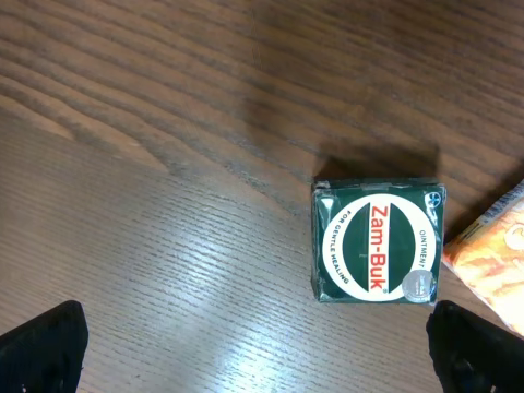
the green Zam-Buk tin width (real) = 62 millimetres.
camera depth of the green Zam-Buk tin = 172 millimetres.
